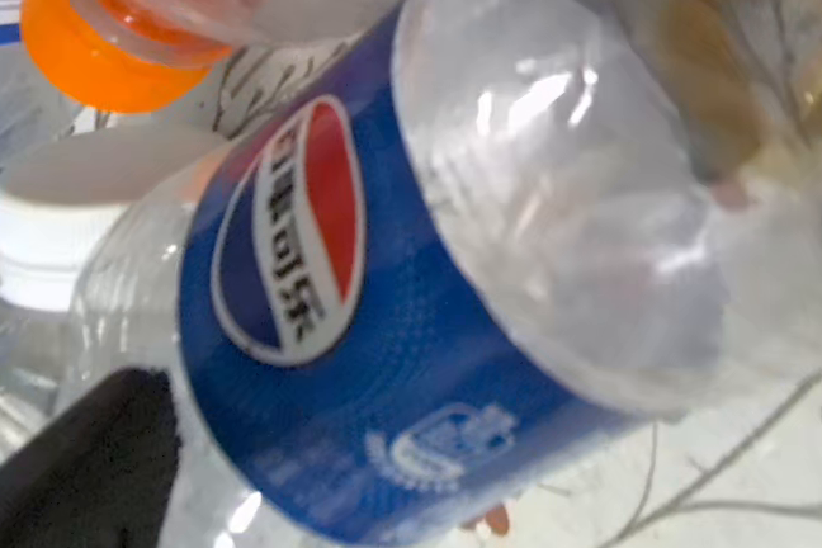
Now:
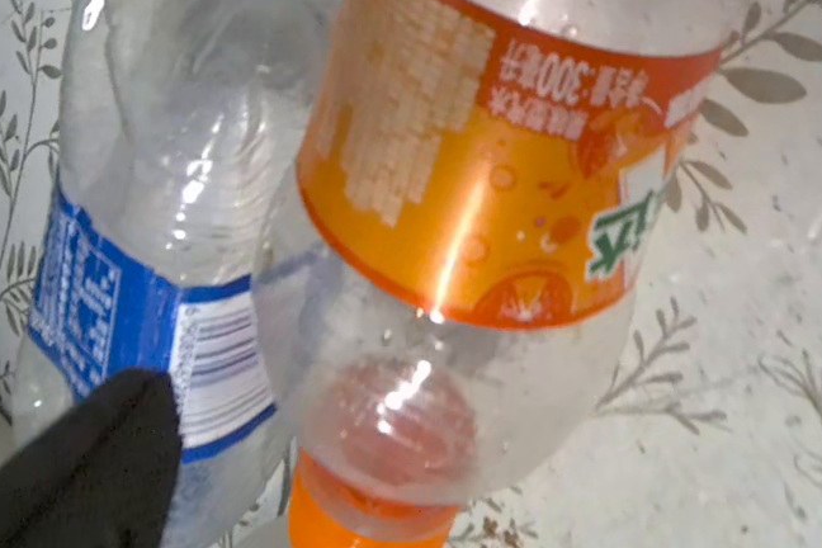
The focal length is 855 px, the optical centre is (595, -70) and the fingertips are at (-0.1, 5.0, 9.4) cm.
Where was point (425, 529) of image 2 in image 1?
[189, 59]
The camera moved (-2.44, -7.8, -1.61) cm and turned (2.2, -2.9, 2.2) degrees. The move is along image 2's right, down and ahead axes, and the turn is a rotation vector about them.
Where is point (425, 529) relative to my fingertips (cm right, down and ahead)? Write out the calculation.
In image 1: (189, 59)
Lens distortion: small
With the camera's turn undone = (189, 59) rotated by (-2.2, 2.9, -2.2) degrees = (244, 104)
Parallax in y = 104 − 529 = -425 px
Pixels from centre = 104 − (-70) = 174 px
Depth = (focal length × move down − pixels from centre × move ahead) / parallax = (855 × (-7.8) − 174 × (-1.61)) / (-425) = (-6669 − (-280.14)) / (-425) = -6388.86 / (-425) = 15.0 cm
Right of the camera ≈ -3.0 cm
Down from the camera ≈ 9.9 cm
Offset = (right, down, depth) − fingertips = (-3.0, 9.9, 15.0) − (-0.1, 5.0, 9.4) = (-2.9, 4.9, 5.6) cm
Would the fingertips close on that exact spot? no
